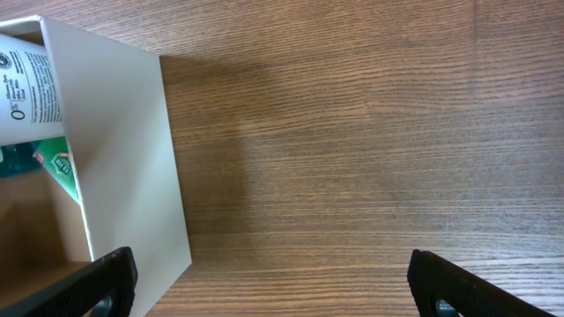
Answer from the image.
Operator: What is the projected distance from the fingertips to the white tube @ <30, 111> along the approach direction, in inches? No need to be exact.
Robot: 3 inches
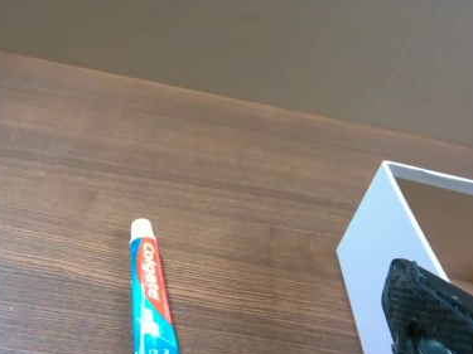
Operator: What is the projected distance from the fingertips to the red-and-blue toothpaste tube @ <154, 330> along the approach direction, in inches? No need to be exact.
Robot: 4 inches
